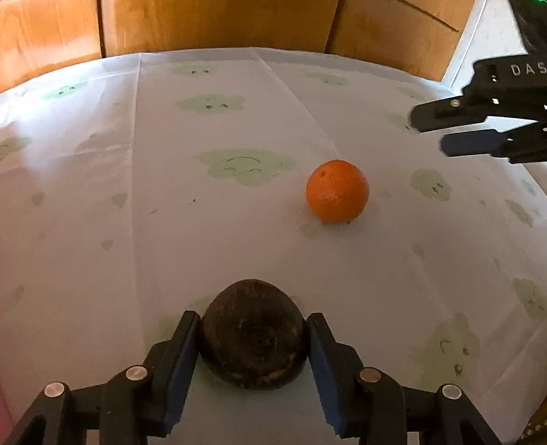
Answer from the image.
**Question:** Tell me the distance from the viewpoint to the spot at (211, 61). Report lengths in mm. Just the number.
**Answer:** 338

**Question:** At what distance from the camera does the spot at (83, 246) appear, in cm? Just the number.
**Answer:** 13.4

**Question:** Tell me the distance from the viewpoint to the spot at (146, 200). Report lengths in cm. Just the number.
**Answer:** 16.5

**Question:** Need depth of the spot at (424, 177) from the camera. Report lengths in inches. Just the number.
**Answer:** 10.1

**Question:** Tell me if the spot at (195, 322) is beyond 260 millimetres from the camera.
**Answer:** no

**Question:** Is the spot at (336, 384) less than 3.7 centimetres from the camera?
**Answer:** no

